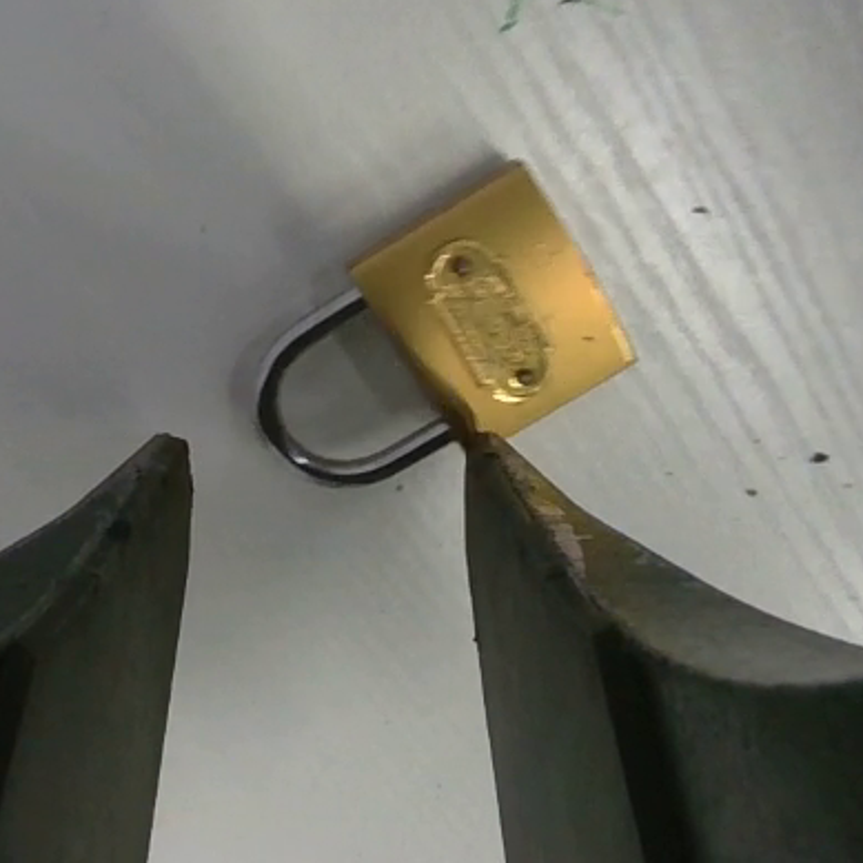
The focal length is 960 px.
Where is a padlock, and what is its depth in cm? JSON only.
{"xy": [478, 287], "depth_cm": 14.6}
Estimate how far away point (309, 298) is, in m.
0.15
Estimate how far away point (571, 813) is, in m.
0.08
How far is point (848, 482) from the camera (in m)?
0.17
